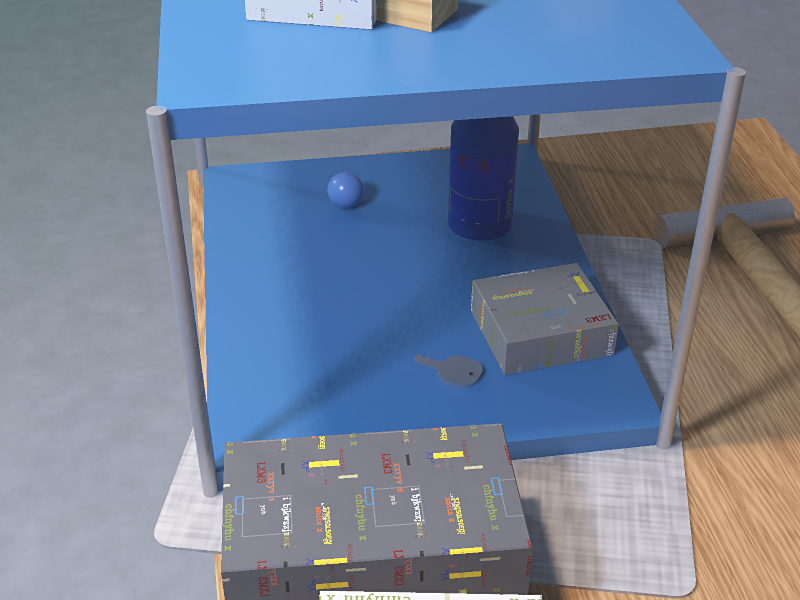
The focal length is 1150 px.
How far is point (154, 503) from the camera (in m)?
1.82
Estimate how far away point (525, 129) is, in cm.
278.2
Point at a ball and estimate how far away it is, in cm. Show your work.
Position in the image: (345, 189)
Edges: (328, 190), (363, 190)
Apparent size = 363 - 328 = 35 px
Actual size: about 2.8 cm
Distance from the camera = focal length * actual size / apparent size = 1150 * 2.8 / 35 = 92.0 cm
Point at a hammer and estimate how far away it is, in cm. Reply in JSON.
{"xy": [745, 246], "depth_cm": 88.1}
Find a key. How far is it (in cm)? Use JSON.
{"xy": [454, 370], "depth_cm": 76.7}
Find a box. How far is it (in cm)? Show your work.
Position in the image: (543, 318)
Edges: (481, 328), (605, 306)
Apparent size = sqrt((605 - 481)^2 + (328 - 306)^2) = 126 px
Actual size: about 8.6 cm
Distance from the camera = focal length * actual size / apparent size = 1150 * 8.6 / 126 = 78.5 cm
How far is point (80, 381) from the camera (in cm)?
205.3
